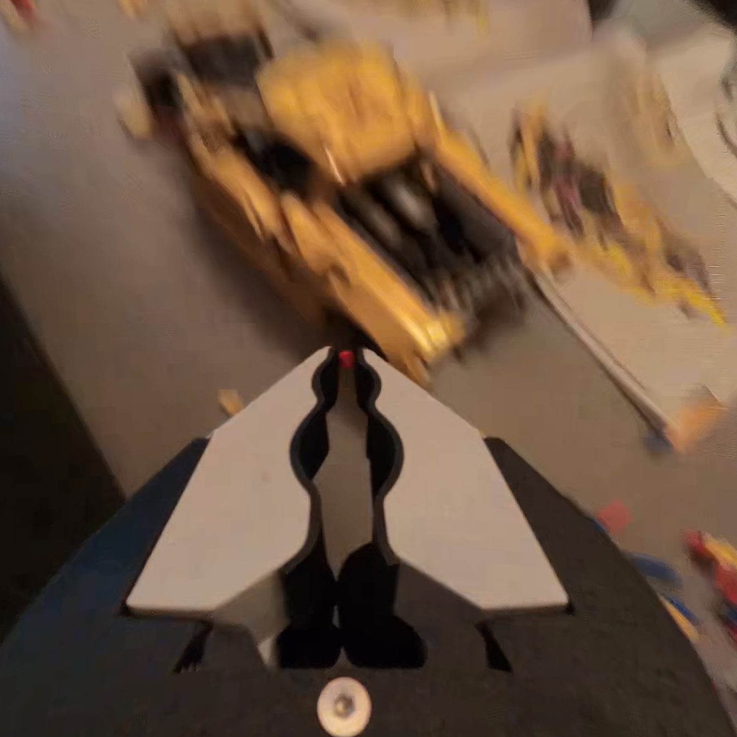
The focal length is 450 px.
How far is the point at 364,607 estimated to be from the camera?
0.159 metres

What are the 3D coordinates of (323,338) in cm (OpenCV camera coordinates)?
(-2.5, -1.4, 23.1)

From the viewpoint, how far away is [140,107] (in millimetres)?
260

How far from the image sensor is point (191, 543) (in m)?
0.070

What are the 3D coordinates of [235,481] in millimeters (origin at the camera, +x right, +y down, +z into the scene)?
(-26, 22, 82)

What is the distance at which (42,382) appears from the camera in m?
0.179

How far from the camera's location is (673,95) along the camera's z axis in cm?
38.5

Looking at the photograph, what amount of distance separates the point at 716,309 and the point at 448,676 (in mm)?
334

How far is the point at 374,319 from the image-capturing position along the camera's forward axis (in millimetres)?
191

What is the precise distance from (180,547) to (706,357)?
1.039ft

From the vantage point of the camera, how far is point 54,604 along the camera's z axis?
0.060 meters

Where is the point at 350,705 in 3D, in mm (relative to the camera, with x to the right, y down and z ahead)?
(-2, 40, 49)

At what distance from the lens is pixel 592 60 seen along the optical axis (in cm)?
32.7

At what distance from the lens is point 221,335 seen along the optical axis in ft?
0.718

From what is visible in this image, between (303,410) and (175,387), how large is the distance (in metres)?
0.125
